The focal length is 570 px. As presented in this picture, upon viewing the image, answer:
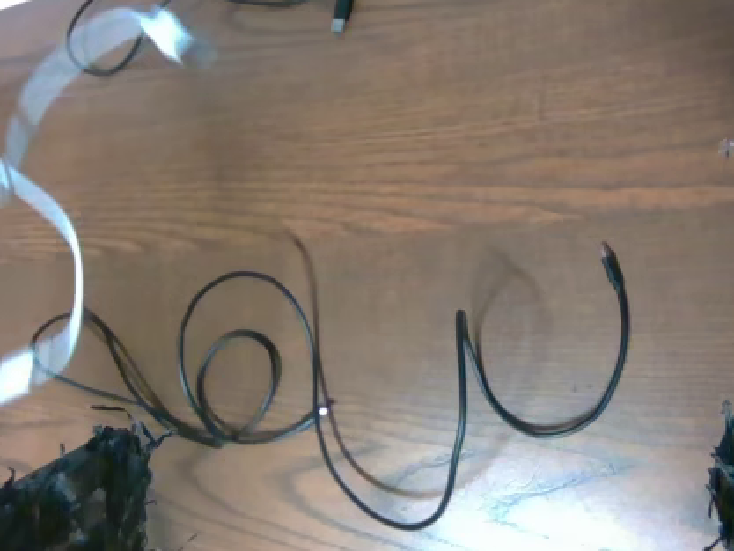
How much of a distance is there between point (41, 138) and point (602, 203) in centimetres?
66.8

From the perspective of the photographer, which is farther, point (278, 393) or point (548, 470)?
point (278, 393)

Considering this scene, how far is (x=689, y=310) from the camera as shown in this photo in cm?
38.5

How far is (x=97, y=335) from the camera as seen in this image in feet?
2.113

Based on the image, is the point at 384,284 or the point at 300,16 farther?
the point at 300,16

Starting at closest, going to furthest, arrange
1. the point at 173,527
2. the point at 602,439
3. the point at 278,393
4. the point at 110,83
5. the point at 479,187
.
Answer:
the point at 602,439
the point at 479,187
the point at 278,393
the point at 173,527
the point at 110,83

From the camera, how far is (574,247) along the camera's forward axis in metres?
0.426

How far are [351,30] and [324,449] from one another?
386 mm

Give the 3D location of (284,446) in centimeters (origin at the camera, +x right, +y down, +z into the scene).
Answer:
(-7.3, 15.3, 52.1)

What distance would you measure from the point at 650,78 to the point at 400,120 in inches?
8.22

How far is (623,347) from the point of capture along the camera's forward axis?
400mm

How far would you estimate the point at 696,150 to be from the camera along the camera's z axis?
0.395 metres

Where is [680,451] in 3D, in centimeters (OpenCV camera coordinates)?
(21.7, 12.2, 37.7)

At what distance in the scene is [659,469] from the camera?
381 millimetres

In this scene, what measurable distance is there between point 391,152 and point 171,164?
25.9 cm

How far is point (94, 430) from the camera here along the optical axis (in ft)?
2.060

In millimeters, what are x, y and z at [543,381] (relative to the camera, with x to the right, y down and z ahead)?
(134, 80, 425)

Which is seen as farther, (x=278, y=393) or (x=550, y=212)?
(x=278, y=393)

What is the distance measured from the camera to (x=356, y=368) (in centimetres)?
49.8

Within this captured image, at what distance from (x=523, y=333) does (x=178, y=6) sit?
53.1 centimetres

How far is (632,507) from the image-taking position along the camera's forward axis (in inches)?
15.19

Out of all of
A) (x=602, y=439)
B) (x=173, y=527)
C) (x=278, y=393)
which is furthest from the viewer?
(x=173, y=527)

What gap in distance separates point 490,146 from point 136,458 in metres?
0.423
